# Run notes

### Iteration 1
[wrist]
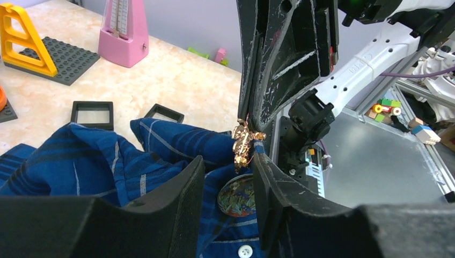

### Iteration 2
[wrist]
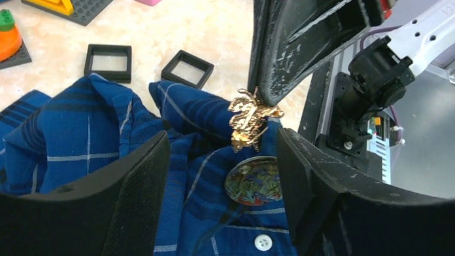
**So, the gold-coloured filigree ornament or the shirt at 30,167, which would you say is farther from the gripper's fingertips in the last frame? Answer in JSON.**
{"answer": "shirt"}

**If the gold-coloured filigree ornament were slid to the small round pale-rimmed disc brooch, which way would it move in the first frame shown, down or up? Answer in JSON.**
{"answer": "down"}

